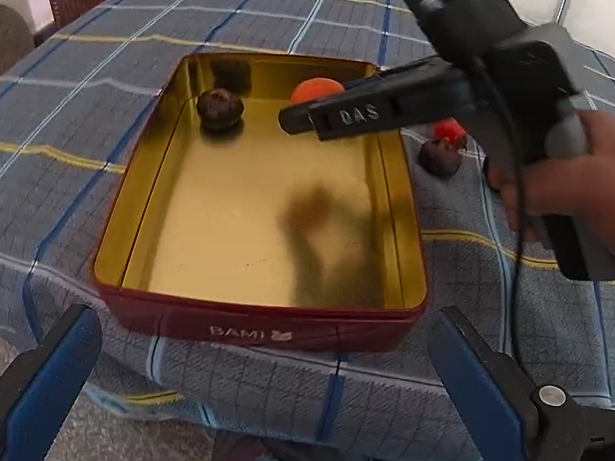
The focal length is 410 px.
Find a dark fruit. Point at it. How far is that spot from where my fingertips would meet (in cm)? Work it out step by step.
Where the fingertips would meet: pixel (261, 297), depth ~ 13.1 cm
Dark fruit: pixel (218, 106), depth ~ 33.1 cm
Ahead = object depth - fingertip depth = 33.1 - 13.1 = 20.0 cm
Right of the fingertips ~ -3.6 cm
Down from the fingertips ~ -10.5 cm
Straight-line distance = sqrt(ahead**2 + right**2 + down**2) = sqrt(20.0**2 + (-3.6)**2 + (-10.5)**2) = 22.9 cm
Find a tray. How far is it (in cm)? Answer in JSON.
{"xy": [258, 234], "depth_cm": 27.1}
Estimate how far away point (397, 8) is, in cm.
55.8
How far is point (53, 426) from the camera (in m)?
0.071
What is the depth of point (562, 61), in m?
0.108
